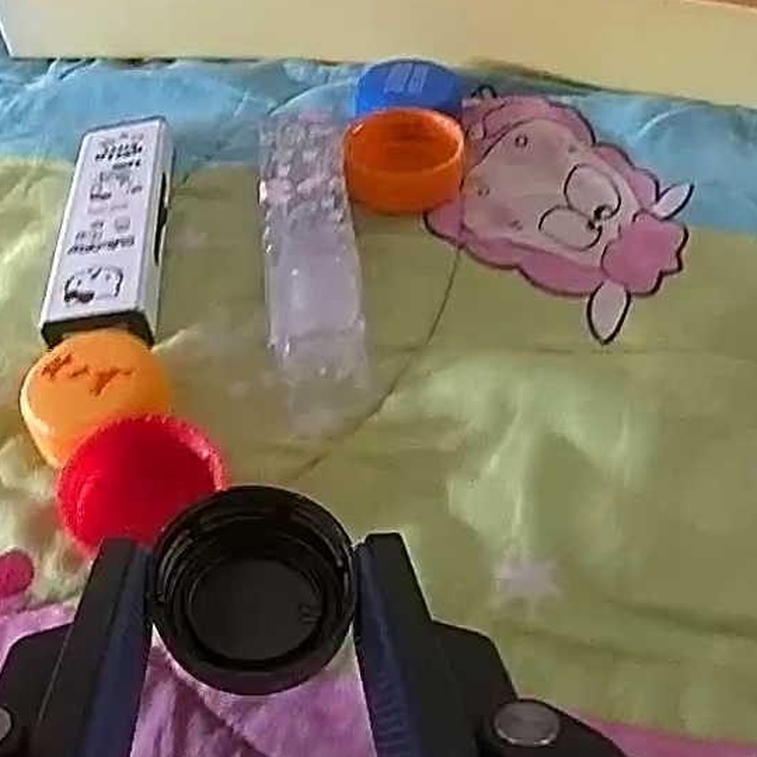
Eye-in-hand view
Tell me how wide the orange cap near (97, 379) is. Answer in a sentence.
From the image, the width of the orange cap near (97, 379) is estimated at 3.0 cm.

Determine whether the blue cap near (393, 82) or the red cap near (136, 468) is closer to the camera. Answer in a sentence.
Of the blue cap near (393, 82) and the red cap near (136, 468), the lower depth value goes to the red cap.

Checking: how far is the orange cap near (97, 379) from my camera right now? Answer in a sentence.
Judging by eye, the orange cap near (97, 379) is 17.1 cm from the camera.

